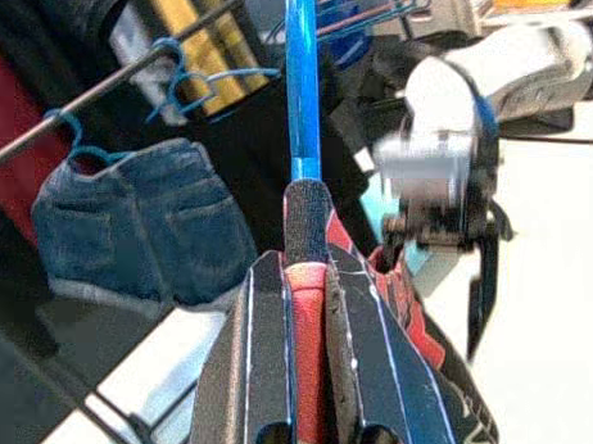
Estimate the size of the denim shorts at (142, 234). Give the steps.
True span ≈ 34.6 cm
Endpoints: (40, 254), (243, 215)
Span in pixels = √((243 − 40)² + (254 − 215)²) = 207 px
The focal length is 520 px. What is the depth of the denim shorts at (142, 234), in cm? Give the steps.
Depth = focal length × true span / span in pixels = 520 × 34.6 / 207 = 86.9 cm
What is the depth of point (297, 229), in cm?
11.3
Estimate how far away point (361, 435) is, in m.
0.07
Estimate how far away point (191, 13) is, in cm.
90.3
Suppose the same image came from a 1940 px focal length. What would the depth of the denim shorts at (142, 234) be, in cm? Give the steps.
Depth = focal length × true span / span in pixels = 1940 × 34.6 / 207 = 324.3 cm
